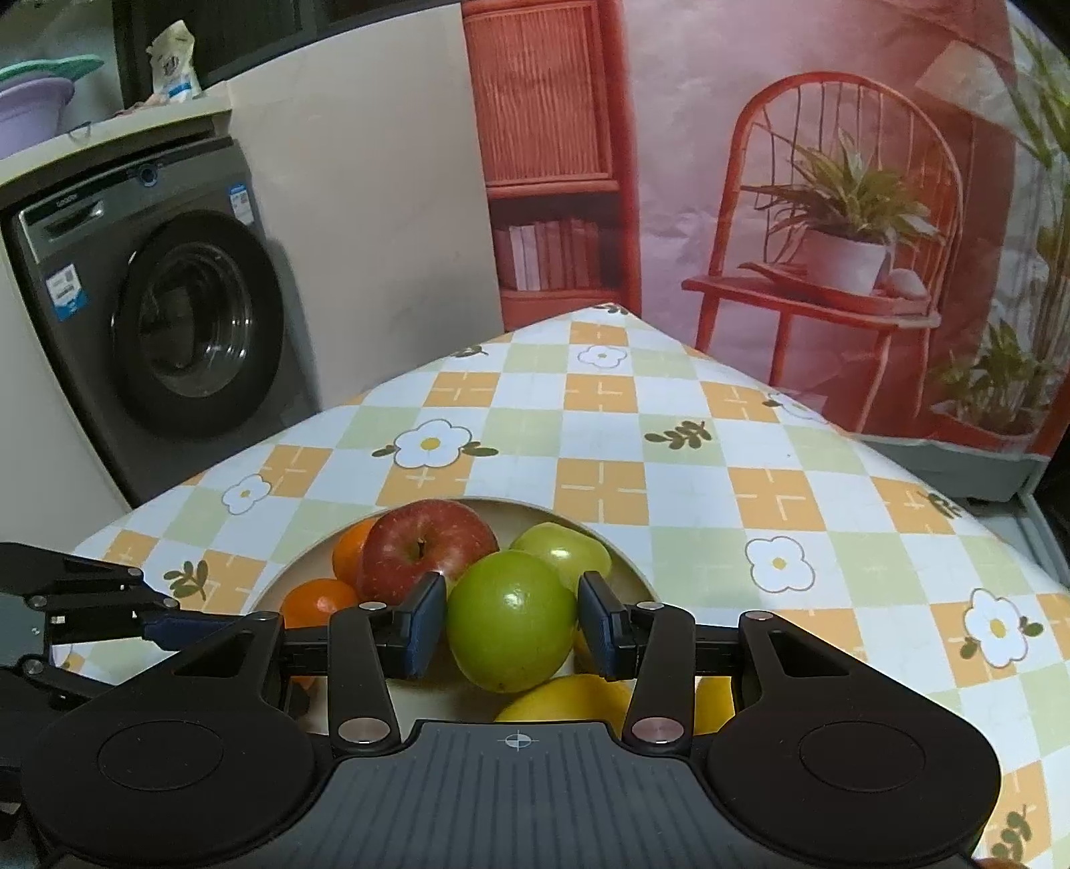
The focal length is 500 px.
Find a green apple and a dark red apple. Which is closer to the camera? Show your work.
Green apple: pixel (510, 613), depth ≈ 13.4 cm
Dark red apple: pixel (418, 538), depth ≈ 19.4 cm
Depths: 13.4 < 19.4
Closer: green apple
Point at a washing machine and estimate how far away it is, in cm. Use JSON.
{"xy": [161, 312], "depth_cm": 89.2}
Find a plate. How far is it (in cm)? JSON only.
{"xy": [443, 695], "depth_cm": 19.9}
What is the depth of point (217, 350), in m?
0.985
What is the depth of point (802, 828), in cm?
3.5
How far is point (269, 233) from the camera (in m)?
1.026
